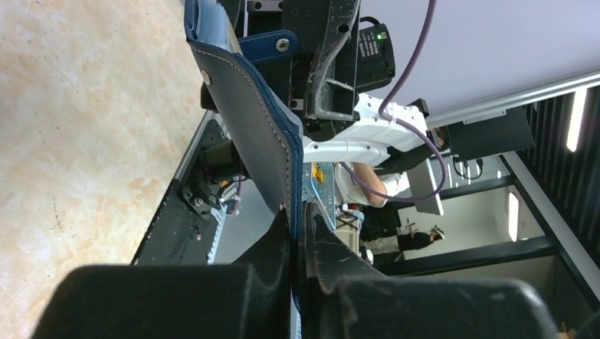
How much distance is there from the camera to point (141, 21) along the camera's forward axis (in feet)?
1.62

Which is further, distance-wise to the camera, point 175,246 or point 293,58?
point 175,246

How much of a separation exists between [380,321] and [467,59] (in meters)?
0.82

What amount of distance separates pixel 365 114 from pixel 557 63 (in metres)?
0.58

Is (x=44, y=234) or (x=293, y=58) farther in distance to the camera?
(x=44, y=234)

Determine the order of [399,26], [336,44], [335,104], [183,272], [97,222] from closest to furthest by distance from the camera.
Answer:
[183,272] → [336,44] → [335,104] → [97,222] → [399,26]

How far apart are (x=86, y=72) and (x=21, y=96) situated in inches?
3.53

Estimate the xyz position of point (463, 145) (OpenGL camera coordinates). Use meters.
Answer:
(0.463, 0.070, -0.934)

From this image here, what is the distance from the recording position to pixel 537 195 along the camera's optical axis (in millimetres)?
4147

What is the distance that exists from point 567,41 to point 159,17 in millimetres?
813

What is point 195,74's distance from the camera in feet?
2.00

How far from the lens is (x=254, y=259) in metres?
0.08

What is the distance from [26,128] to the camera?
296 mm

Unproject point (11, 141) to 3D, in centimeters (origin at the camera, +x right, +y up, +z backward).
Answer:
(-24.8, 2.4, -28.2)

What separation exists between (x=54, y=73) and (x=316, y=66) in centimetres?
29.3

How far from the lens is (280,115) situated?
4.63 inches

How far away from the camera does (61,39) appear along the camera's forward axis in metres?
0.35

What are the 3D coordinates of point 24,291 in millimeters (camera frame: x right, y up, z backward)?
(-221, -98, -265)

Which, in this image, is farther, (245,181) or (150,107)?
(245,181)

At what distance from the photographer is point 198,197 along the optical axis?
1.648 feet

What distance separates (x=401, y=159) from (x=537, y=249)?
4381mm

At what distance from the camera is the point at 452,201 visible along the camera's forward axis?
4.46 metres

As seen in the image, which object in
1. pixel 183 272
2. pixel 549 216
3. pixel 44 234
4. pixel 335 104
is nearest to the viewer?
pixel 183 272
